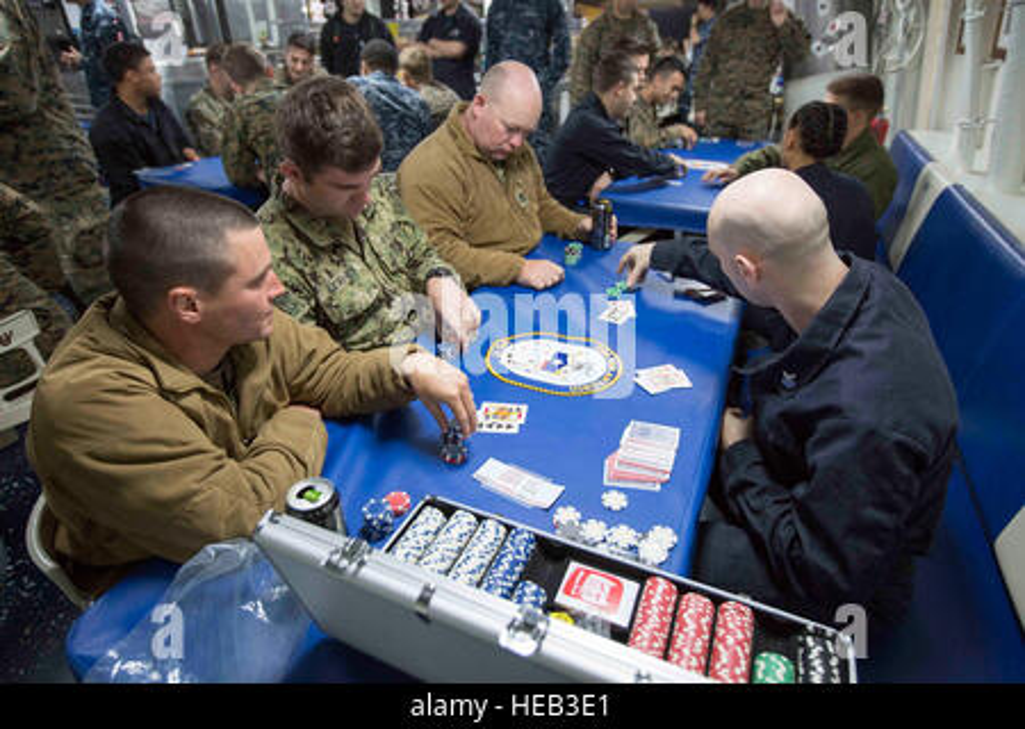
* **the aluminum poker chip case real-world length:** 60.8 centimetres
* **closer to viewer the aluminum poker chip case vs the blue table at pixel (534, 447):** The aluminum poker chip case
